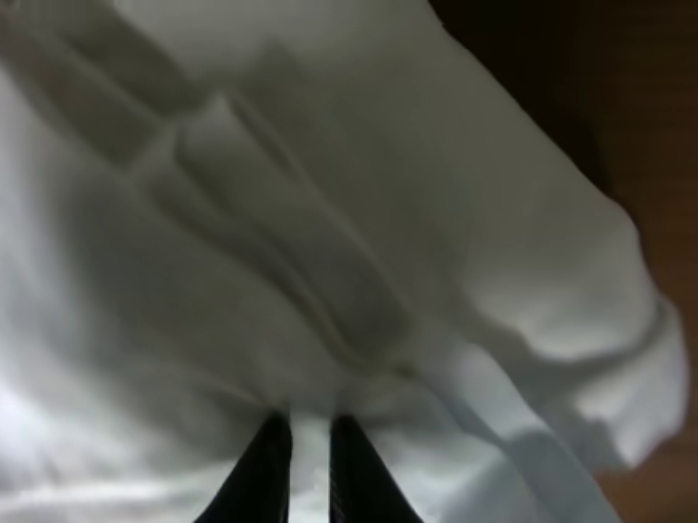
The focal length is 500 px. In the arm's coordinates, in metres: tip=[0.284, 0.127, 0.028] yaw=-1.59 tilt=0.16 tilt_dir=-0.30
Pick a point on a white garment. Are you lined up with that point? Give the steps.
White garment: pixel (330, 246)
Spot straight below the gripper: (305, 390)
Offset right in the picture ~ 0.006 m
Offset up in the picture ~ 0.034 m
Picture right, in the arm's axes = (cos(yaw), sin(yaw)) = (cos(-1.59), sin(-1.59)) = (-0.019, -1.000)
Picture up, in the arm's axes = (-sin(yaw), cos(yaw)) = (1.000, -0.019)
Move = offset right * picture right + offset up * picture up = 0.006 * (-0.019, -1.000) + 0.034 * (1.000, -0.019) = (0.034, -0.007) m
Goal = tip + move = (0.284, 0.127) + (0.034, -0.007) = (0.318, 0.120) m
Distance to move = sqrt(0.034**2 + (-0.007)**2) = 0.035 m
Lined up (within 0.02 m)? 0.035 >= 0.02, so no
